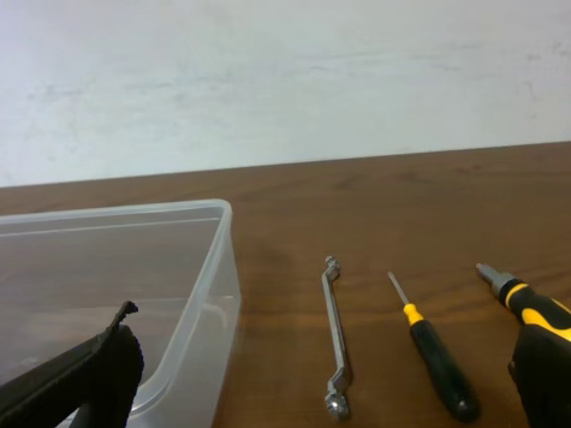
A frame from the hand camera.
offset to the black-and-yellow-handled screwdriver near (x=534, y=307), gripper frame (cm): right by 15.5, down by 11.0, forward by 16.2
